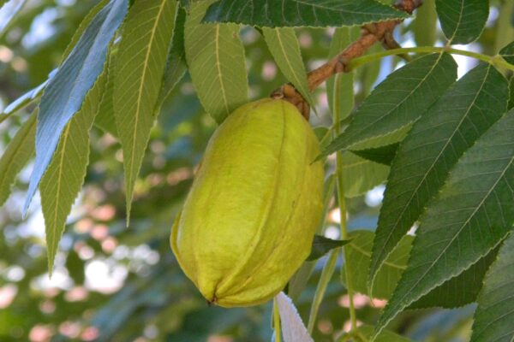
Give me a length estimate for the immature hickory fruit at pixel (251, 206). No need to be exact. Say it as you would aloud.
Five centimetres.

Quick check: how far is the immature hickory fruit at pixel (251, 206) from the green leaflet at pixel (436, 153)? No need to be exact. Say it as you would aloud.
Five centimetres.

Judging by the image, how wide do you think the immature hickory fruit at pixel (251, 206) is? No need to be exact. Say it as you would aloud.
Three centimetres.

